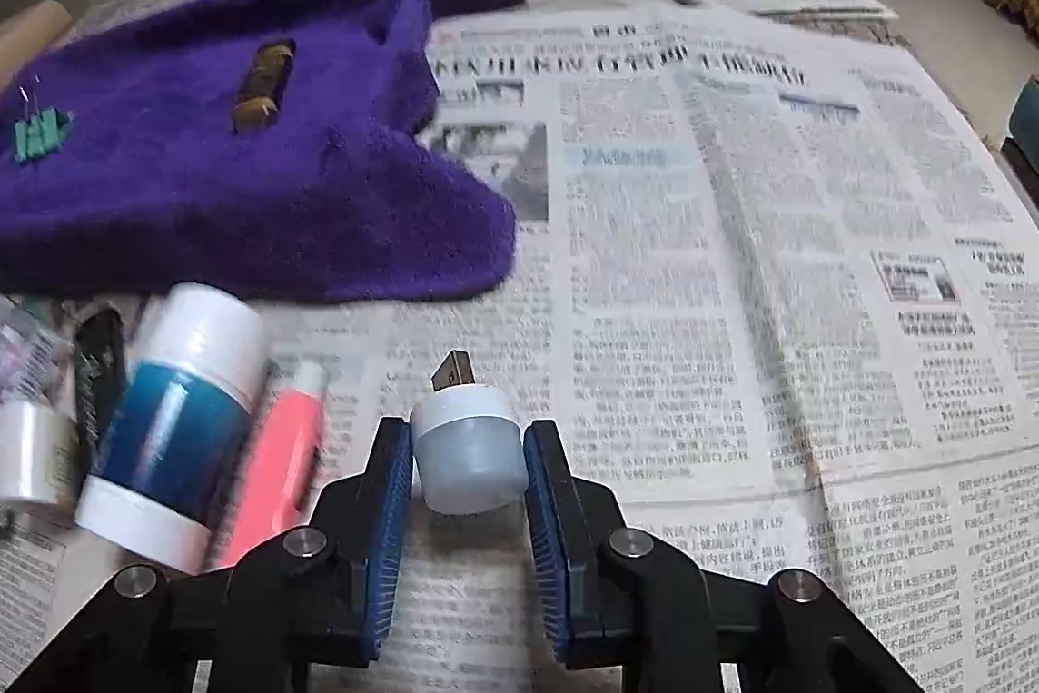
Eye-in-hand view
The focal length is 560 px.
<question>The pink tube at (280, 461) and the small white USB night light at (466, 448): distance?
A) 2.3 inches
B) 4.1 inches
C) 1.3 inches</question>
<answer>A</answer>
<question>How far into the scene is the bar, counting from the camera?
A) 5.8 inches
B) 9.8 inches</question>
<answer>B</answer>
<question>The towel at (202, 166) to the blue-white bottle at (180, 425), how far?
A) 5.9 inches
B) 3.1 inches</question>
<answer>A</answer>
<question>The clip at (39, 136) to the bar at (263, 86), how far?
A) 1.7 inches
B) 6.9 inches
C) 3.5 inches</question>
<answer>B</answer>
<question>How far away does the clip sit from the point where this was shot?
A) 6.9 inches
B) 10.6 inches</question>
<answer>B</answer>
